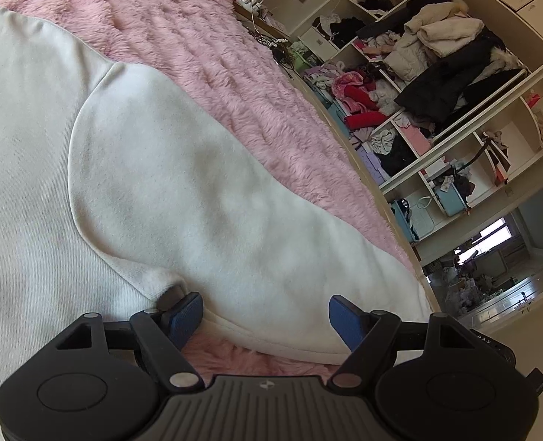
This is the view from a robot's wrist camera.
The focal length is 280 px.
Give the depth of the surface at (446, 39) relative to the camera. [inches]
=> I'd say 53 in.
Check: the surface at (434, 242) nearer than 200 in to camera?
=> yes
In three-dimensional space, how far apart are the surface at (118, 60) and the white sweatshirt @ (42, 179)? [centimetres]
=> Around 17 cm, point to point.
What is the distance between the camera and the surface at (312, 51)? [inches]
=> It's about 86 in away.
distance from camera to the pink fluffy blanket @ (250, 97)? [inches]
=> 14 in from the camera.
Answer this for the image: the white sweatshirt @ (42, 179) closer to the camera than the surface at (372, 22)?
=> yes
